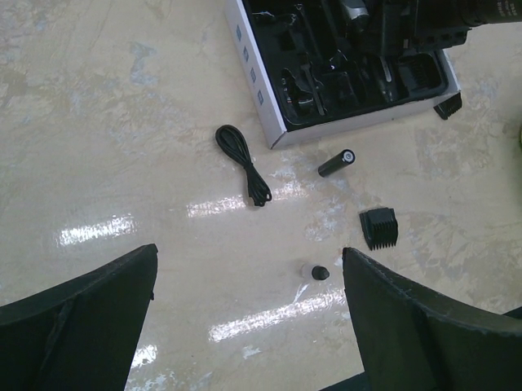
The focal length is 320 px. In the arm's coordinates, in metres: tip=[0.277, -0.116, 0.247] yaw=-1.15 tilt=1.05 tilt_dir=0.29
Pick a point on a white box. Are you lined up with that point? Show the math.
White box: pixel (278, 136)
Spot straight below the gripper: (211, 256)
Gap right in the image ≈ 0.069 m
Gap up in the image ≈ 0.138 m
Image right, in the arm's axes = (cos(yaw), sin(yaw)) = (cos(-1.15), sin(-1.15)) = (0.408, -0.913)
Image up, in the arm's axes = (-sin(yaw), cos(yaw)) = (0.913, 0.408)
Move = gap right × image right + gap up × image up = 0.069 × (0.408, -0.913) + 0.138 × (0.913, 0.408) = (0.154, -0.007) m
New position = tip + move = (0.277, -0.116) + (0.154, -0.007) = (0.431, -0.123) m
Length of the move = √(0.154² + (-0.007)²) = 0.154 m
Lined up (within 0.02 m)? 0.154 ≥ 0.02, so no
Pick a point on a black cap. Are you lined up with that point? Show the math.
Black cap: pixel (320, 273)
Spot straight below the gripper: (211, 256)
Gap right in the image ≈ 0.119 m
Gap up in the image ≈ -0.018 m
Image right, in the arm's axes = (cos(yaw), sin(yaw)) = (cos(-1.15), sin(-1.15)) = (0.408, -0.913)
Image up, in the arm's axes = (-sin(yaw), cos(yaw)) = (0.913, 0.408)
Move = gap right × image right + gap up × image up = 0.119 × (0.408, -0.913) + (-0.018) × (0.913, 0.408) = (0.032, -0.116) m
New position = tip + move = (0.277, -0.116) + (0.032, -0.116) = (0.309, -0.232) m
Length of the move = √(0.032² + (-0.116)²) = 0.120 m
Lined up (within 0.02 m)? 0.120 ≥ 0.02, so no
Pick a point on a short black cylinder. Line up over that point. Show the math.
Short black cylinder: pixel (345, 158)
Spot straight below the gripper: (211, 256)
Gap right in the image ≈ 0.143 m
Gap up in the image ≈ 0.110 m
Image right, in the arm's axes = (cos(yaw), sin(yaw)) = (cos(-1.15), sin(-1.15)) = (0.408, -0.913)
Image up, in the arm's axes = (-sin(yaw), cos(yaw)) = (0.913, 0.408)
Move = gap right × image right + gap up × image up = 0.143 × (0.408, -0.913) + 0.110 × (0.913, 0.408) = (0.159, -0.086) m
New position = tip + move = (0.277, -0.116) + (0.159, -0.086) = (0.436, -0.202) m
Length of the move = √(0.159² + (-0.086)²) = 0.181 m
Already lined up (within 0.02 m)? 0.181 ≥ 0.02, so no
